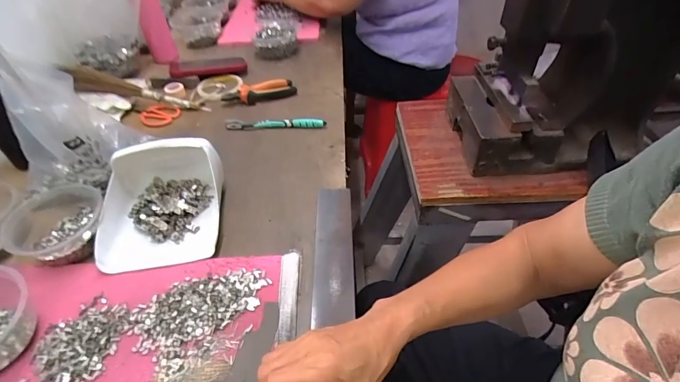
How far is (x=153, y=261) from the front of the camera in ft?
1.52

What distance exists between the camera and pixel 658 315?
23.6 cm

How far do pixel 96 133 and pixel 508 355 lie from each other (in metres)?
0.71

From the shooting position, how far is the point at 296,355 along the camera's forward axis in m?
0.30

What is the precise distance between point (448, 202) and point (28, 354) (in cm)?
56.4

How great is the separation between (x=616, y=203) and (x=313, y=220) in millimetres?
346

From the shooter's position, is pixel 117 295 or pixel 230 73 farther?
pixel 230 73

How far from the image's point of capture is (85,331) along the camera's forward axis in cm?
38.9

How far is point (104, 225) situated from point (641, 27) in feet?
2.48

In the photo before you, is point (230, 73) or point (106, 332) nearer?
point (106, 332)

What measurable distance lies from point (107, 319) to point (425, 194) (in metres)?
0.46

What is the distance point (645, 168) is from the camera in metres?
0.28

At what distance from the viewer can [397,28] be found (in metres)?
1.08

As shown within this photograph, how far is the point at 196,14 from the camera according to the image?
1.05 meters

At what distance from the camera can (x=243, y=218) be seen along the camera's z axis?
52.3 cm

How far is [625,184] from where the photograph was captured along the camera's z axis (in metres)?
0.30

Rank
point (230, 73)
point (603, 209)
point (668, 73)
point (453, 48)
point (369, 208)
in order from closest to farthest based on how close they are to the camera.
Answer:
point (603, 209) < point (668, 73) < point (230, 73) < point (369, 208) < point (453, 48)

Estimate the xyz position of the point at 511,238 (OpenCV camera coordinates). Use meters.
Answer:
(0.193, 0.053, 0.412)

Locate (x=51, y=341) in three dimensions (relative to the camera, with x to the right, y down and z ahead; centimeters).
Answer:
(-30.5, 16.0, 38.7)

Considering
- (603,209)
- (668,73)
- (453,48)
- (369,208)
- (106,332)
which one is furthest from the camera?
(453,48)

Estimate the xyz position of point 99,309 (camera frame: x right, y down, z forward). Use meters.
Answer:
(-0.273, 0.134, 0.414)

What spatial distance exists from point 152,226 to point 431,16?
3.088ft
